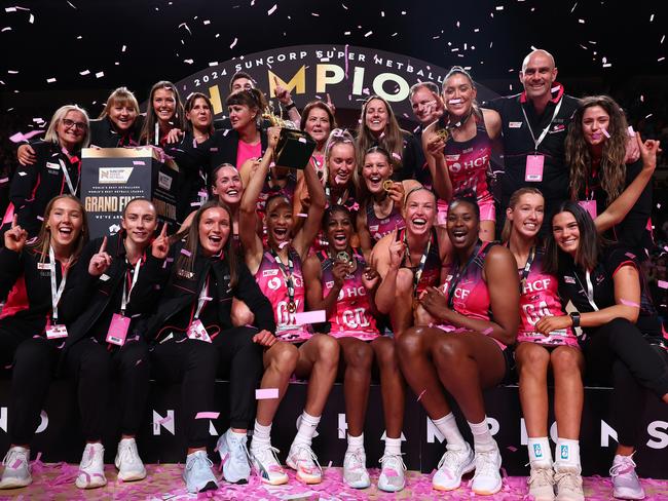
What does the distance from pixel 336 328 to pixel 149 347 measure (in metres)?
0.79

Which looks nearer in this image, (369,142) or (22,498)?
(22,498)

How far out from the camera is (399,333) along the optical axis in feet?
9.88

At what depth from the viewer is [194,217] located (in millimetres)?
3104

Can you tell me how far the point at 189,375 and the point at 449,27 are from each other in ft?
16.2

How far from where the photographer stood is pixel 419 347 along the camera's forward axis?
8.87ft

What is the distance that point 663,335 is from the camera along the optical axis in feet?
9.61

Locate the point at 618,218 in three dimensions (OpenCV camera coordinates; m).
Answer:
(1.29, -0.15, 3.21)

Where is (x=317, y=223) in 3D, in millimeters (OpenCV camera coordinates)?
(-79, -127, 3289)

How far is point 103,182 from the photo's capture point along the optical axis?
11.3 feet

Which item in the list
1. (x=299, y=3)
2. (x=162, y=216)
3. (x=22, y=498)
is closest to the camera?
(x=22, y=498)

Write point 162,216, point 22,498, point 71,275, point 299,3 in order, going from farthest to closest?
point 299,3, point 162,216, point 71,275, point 22,498

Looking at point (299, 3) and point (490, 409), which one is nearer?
point (490, 409)

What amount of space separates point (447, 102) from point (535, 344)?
1.45 metres

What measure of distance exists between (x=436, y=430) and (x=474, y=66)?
4898 mm

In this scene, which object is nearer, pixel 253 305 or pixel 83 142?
pixel 253 305

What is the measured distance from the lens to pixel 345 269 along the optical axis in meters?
3.02

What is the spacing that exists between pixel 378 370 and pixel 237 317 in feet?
2.14

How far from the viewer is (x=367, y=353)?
2.79 metres

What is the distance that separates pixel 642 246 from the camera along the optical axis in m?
3.37

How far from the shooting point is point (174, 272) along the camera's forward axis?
3020 millimetres

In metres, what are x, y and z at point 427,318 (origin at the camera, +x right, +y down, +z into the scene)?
(0.40, 0.29, 3.01)

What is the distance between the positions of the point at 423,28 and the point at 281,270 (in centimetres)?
424
